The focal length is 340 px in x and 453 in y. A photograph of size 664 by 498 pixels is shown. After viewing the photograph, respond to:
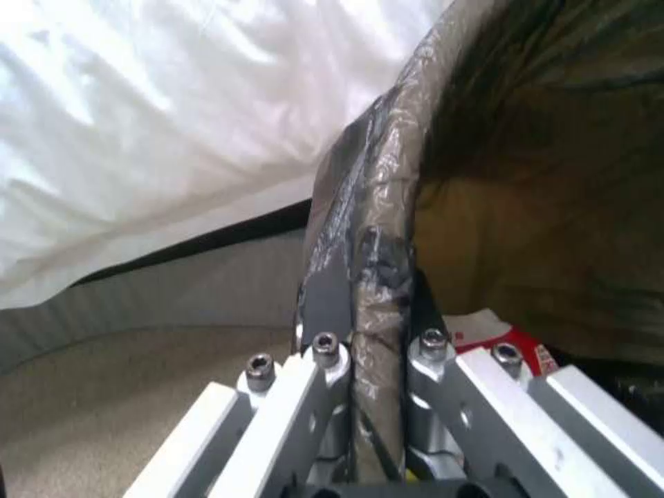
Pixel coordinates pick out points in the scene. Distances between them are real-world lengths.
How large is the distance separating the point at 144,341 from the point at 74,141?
0.347 m

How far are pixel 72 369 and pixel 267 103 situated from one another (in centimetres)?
51.9

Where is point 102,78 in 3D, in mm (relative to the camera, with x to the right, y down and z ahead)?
(-236, -134, 345)

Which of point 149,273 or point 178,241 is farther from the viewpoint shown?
point 149,273

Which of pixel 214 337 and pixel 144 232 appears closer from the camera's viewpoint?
pixel 144 232

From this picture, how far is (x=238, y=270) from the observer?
0.616 metres

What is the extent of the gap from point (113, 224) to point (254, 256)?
234 mm

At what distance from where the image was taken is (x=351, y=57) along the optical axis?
15.01 inches

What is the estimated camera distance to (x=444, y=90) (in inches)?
4.68

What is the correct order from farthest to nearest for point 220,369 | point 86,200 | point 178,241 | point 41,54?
1. point 220,369
2. point 178,241
3. point 86,200
4. point 41,54

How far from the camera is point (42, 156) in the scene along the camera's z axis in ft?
1.181

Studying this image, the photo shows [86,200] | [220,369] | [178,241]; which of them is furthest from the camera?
[220,369]

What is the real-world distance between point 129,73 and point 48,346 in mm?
488

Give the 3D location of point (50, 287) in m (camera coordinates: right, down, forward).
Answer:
(-0.372, 0.037, 0.443)

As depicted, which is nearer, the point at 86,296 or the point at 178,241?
the point at 178,241

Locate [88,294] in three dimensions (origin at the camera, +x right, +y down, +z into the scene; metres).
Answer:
(-0.430, 0.059, 0.592)

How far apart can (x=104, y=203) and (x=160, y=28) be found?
0.174 m

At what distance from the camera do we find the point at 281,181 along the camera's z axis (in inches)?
18.03

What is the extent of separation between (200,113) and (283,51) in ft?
0.355

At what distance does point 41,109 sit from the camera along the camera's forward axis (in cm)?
34.4

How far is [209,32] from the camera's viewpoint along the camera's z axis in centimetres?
34.8

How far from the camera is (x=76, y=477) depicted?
0.493m

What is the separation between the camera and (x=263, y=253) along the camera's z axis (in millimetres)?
612
